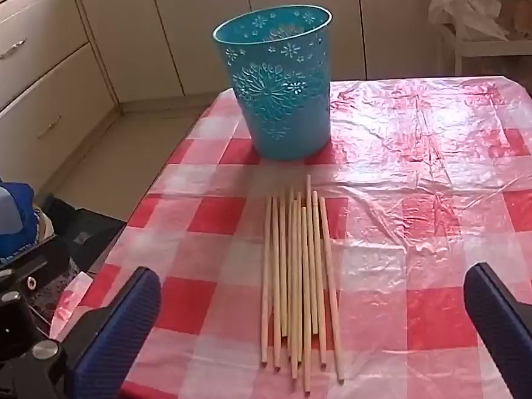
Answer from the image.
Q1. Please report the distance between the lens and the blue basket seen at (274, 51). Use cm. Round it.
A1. 36

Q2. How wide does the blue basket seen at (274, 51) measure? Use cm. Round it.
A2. 11

